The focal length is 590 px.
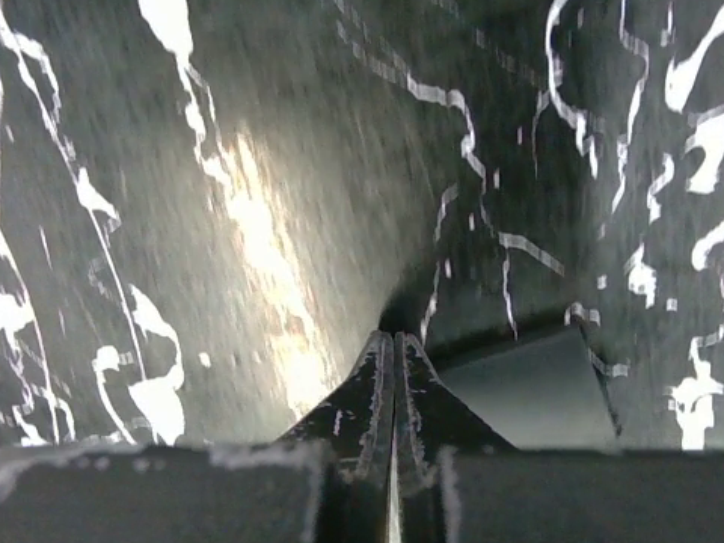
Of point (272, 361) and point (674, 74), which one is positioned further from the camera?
point (272, 361)

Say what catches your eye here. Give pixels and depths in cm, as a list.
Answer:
- table [214, 131]: 13.9 cm

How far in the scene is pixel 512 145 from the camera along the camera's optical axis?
0.128 meters

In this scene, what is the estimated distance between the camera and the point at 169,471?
0.113ft

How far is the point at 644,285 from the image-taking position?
135mm

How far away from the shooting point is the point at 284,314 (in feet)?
0.504

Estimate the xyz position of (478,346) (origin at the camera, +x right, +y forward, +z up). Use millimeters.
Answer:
(30, 148, -19)

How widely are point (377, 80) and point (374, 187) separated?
0.94 inches

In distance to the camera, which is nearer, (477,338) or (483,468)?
(483,468)

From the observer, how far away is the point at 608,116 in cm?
12.3

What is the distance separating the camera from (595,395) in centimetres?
14.7

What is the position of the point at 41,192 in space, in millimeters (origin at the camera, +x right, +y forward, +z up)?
(-80, 152, 20)

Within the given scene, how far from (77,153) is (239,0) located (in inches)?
2.16

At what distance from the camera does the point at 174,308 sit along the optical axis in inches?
6.23

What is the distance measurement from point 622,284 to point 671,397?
0.115 feet

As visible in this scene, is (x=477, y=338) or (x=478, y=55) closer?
(x=478, y=55)

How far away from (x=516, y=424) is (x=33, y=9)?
15.1 cm

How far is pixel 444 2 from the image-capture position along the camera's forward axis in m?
0.120
